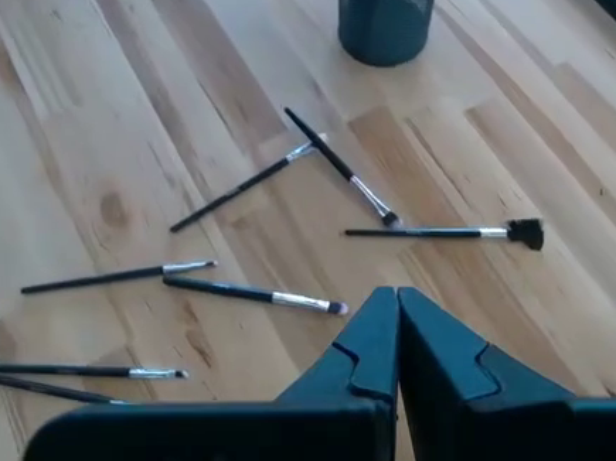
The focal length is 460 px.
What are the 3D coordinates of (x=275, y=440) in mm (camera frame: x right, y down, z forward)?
(-2, 16, 36)

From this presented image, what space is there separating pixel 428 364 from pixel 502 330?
277 mm

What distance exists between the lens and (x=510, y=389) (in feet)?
0.194

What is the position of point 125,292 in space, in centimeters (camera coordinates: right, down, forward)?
(-13.2, 4.5, 35.4)

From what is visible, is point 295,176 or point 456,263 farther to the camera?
point 295,176

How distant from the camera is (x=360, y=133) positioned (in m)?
0.380

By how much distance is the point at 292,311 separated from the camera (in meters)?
0.338

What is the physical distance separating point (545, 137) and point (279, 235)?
233mm

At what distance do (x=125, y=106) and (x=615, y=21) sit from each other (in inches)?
17.60

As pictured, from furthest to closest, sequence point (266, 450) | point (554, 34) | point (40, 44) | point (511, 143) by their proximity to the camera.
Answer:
point (40, 44) > point (554, 34) > point (511, 143) > point (266, 450)

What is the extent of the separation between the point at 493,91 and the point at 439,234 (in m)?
0.142

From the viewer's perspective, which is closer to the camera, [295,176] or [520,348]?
[520,348]

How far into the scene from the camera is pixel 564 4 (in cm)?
40.6

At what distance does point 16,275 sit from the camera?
366 mm

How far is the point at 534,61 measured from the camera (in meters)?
0.389

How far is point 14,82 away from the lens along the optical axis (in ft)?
1.391

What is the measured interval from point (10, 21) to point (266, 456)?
0.531 meters

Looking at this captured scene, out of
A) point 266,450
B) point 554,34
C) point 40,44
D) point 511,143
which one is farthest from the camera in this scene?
point 40,44

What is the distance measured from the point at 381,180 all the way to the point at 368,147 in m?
0.031

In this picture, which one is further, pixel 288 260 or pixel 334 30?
pixel 334 30

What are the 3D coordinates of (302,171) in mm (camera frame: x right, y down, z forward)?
(-3, -47, 374)

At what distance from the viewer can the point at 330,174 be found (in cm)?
37.0

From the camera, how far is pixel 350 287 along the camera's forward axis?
340 mm
